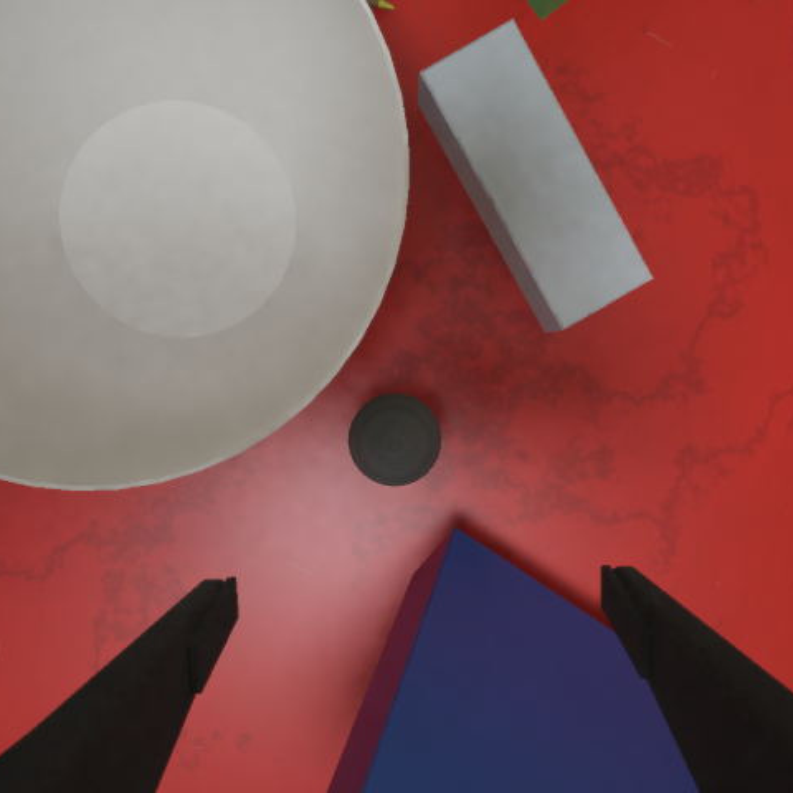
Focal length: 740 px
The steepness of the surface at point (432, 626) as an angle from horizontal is 61 degrees.
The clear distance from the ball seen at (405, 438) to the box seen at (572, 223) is 1.8 in.
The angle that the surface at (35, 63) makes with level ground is 54 degrees.
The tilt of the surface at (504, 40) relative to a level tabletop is 0 degrees.
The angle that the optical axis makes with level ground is 86 degrees.
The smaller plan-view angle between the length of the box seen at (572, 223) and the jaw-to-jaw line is 62 degrees.
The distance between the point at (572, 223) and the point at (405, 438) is 3.2 in.
